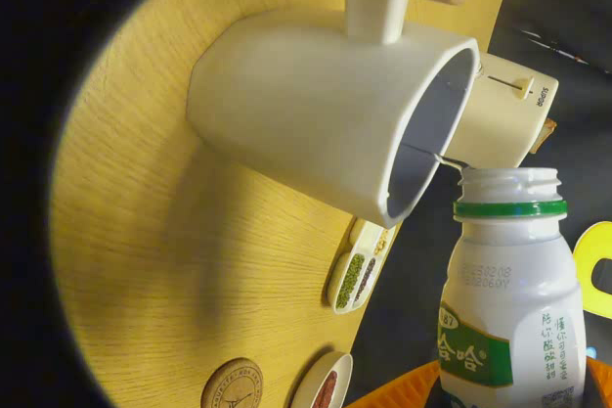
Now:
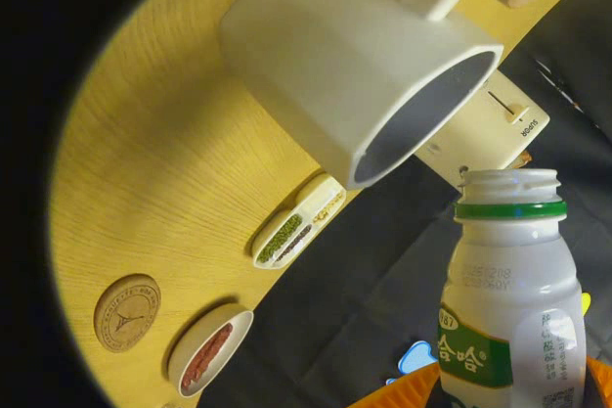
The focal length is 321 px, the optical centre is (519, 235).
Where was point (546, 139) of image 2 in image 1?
[563, 100]
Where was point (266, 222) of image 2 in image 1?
[331, 271]
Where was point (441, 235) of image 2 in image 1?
hidden
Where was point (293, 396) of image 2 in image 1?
out of view
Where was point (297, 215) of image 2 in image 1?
[358, 254]
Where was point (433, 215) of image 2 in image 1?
hidden
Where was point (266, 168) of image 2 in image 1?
[309, 225]
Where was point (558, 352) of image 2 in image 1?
moved
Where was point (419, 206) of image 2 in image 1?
hidden
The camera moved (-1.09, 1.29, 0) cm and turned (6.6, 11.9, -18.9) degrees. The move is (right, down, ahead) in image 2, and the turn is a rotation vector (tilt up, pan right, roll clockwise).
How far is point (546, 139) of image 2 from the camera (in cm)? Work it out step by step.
In image 1: (563, 100)
Lens distortion: too large to triangulate
Depth ≈ 110.9 cm
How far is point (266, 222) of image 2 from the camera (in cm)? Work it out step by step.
In image 1: (331, 271)
Lens distortion: too large to triangulate
Depth ≈ 29.7 cm
